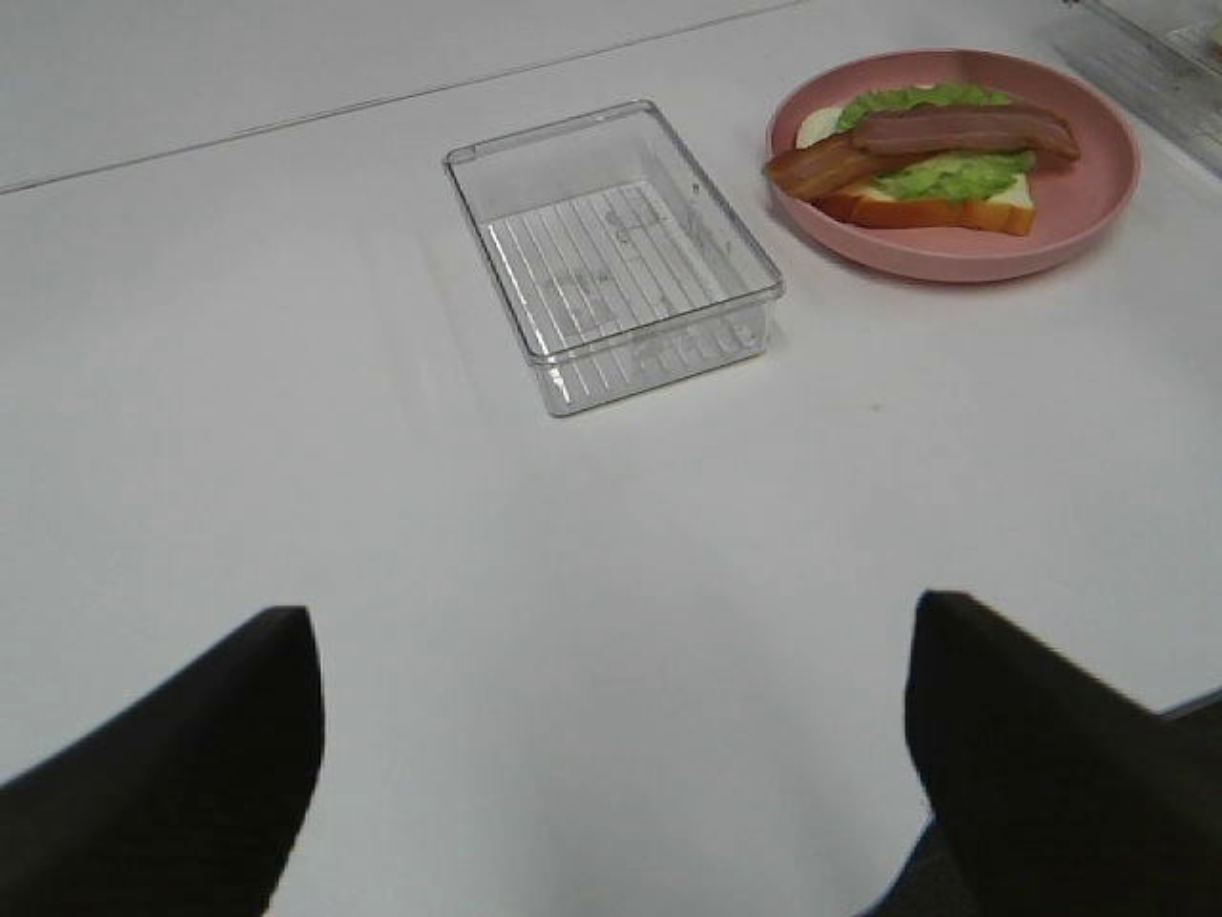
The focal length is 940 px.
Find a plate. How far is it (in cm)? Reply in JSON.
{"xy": [1083, 195], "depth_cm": 54.7}
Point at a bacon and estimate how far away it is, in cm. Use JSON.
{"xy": [923, 128], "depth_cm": 54.0}
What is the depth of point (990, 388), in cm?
46.8
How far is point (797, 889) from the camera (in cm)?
32.4
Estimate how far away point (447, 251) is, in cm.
57.0
